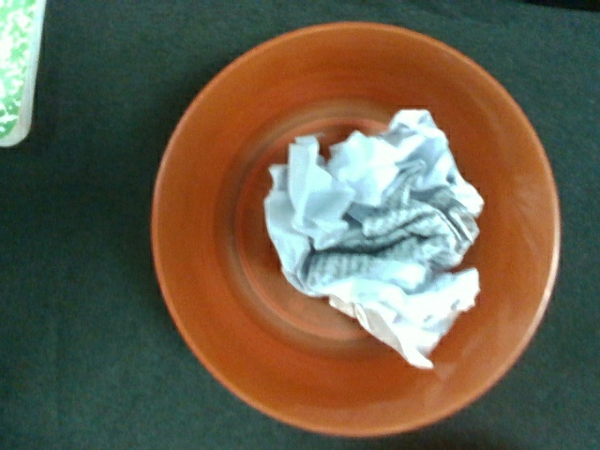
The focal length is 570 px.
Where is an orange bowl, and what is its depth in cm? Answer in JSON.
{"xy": [292, 356], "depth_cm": 19.5}
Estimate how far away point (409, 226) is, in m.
0.168
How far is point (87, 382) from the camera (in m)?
0.213
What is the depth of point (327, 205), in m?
0.159
